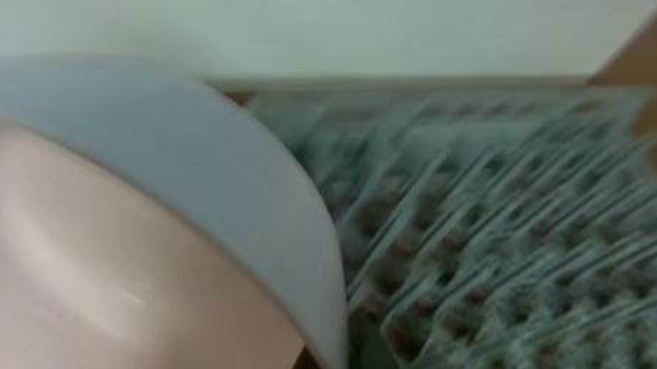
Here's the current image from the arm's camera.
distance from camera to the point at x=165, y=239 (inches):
5.5
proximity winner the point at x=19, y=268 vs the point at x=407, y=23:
point at x=19, y=268
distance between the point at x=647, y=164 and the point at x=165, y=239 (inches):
24.4
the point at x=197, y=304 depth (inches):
5.5
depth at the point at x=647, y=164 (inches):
22.4
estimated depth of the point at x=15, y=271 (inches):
5.2
